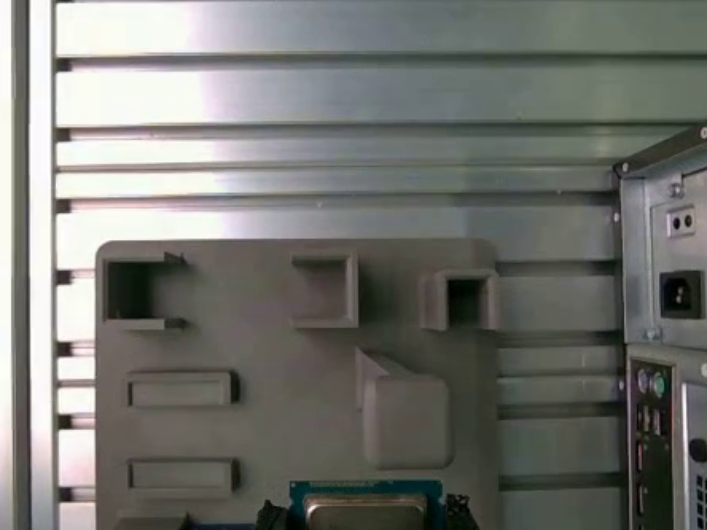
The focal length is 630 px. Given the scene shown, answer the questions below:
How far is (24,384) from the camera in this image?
1.123ft

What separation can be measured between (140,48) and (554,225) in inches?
10.00

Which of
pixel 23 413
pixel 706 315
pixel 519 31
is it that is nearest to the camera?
pixel 706 315

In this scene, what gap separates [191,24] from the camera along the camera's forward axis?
13.98 inches

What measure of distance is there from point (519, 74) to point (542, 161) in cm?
5.2

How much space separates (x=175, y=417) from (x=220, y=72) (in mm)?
193

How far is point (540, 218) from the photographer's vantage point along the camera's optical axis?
361 millimetres

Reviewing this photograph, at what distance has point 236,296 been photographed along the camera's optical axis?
34.1 cm

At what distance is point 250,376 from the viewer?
1.110 ft

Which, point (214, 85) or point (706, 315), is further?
point (214, 85)

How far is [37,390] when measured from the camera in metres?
0.338

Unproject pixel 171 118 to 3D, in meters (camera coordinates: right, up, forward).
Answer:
(-0.102, 0.082, 0.351)

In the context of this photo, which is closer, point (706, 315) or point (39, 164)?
point (706, 315)

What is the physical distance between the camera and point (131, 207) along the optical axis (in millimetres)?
349

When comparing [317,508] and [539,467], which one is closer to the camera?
[317,508]

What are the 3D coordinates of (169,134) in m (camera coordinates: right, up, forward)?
(-0.103, 0.073, 0.352)

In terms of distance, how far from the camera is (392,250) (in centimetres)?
34.8

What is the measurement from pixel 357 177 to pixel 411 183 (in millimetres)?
31

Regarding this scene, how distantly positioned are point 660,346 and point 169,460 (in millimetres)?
263

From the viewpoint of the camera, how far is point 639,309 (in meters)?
0.349

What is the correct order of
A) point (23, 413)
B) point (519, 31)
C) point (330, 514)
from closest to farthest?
point (330, 514)
point (23, 413)
point (519, 31)

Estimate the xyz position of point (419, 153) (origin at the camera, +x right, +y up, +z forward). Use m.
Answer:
(0.037, 0.063, 0.359)

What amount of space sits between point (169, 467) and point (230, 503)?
39 mm
